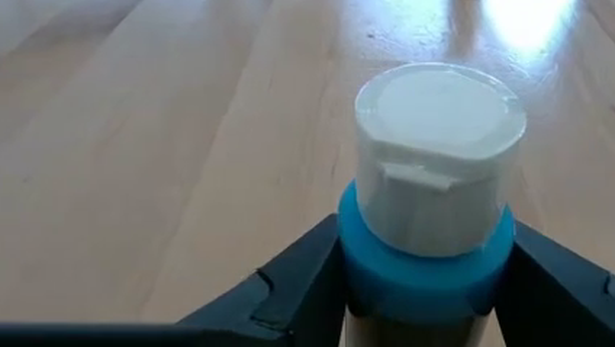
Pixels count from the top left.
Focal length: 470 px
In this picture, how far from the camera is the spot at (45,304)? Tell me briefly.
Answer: About 16.8 cm.
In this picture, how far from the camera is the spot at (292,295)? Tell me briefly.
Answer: About 6.8 cm.
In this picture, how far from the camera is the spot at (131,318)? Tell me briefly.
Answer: About 16.1 cm.
